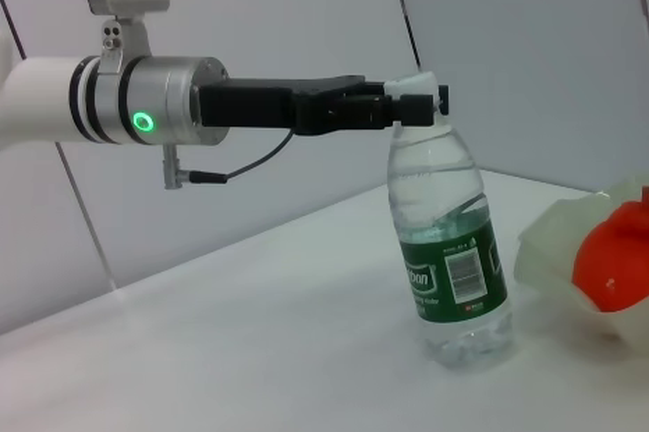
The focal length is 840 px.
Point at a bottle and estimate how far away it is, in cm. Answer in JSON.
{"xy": [436, 186], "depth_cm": 50.5}
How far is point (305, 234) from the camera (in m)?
0.91
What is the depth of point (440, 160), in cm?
50.7
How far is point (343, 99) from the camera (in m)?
0.51
